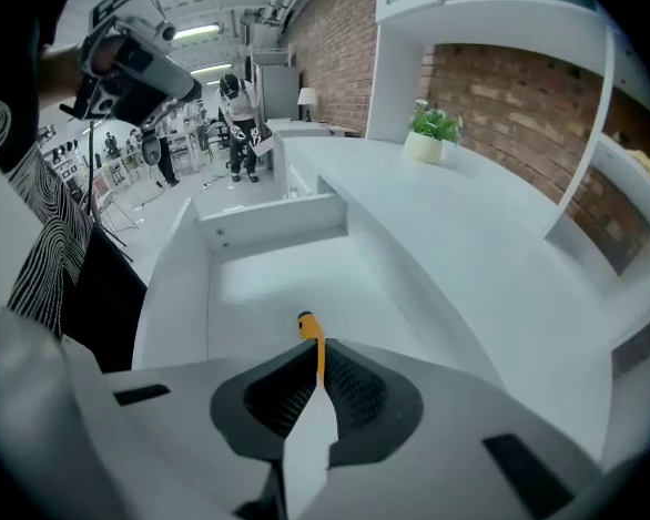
> depth of pixel 364,326
Roughly is fine.
232 mm.
> Depth of pixel 392,301 minus depth of the orange handle at 308,326? Roughly is fine.
53 mm.
> How far off is pixel 376,317 from whoever took this picture? Roughly is fine.
241 mm.
> Is the distance from the camera to pixel 343,252 greater than the distance to pixel 458,175? True or false?
False.
> Is it more than 750 mm from the camera to pixel 364,261? True or false?
False.
> Pixel 223,176 — depth? Roughly is fine.
2239 mm.
> Pixel 223,176 and pixel 364,326: distance? Roughly is fine.
2963 mm.
